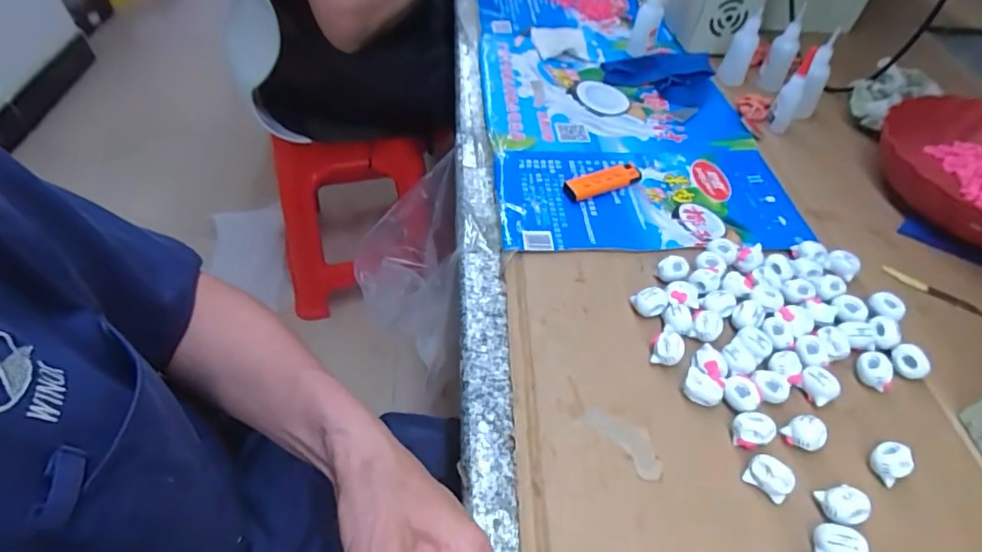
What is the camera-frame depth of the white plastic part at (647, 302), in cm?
41.7
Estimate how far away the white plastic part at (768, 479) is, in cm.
32.4
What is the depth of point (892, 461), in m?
0.330
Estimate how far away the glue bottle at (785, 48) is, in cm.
65.4
